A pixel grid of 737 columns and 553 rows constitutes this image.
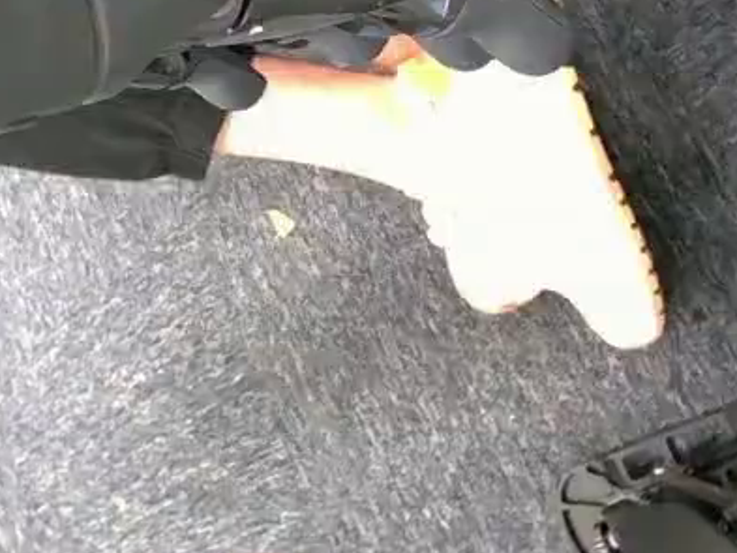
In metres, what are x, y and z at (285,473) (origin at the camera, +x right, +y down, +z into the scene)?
(-0.087, 0.205, 0.846)

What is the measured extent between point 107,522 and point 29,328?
0.912ft

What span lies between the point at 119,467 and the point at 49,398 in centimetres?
15.3

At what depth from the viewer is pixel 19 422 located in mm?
1112

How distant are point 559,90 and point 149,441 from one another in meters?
0.678

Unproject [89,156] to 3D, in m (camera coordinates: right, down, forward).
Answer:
(-0.169, -0.073, 0.487)

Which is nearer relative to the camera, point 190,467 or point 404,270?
point 404,270

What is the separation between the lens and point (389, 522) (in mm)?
778

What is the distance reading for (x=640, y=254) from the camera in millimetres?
530

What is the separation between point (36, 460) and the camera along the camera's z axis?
3.596 ft

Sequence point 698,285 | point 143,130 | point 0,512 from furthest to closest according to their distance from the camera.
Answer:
point 0,512 > point 698,285 > point 143,130

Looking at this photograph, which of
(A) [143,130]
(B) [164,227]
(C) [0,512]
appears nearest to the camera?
(A) [143,130]

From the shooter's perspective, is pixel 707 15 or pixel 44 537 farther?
pixel 44 537

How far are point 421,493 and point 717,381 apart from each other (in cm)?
29.1

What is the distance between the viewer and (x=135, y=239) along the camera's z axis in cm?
94.6

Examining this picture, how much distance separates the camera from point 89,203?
990 millimetres

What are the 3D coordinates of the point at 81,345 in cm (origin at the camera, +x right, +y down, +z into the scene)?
(-36.3, 8.8, 102.2)

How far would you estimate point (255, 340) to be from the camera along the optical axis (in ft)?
2.797

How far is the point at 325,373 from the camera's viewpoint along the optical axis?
80.3 centimetres

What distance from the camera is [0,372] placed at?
112.6cm

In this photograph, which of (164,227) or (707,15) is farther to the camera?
(164,227)

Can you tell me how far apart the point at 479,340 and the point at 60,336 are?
601mm

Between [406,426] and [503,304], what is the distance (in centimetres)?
16.9
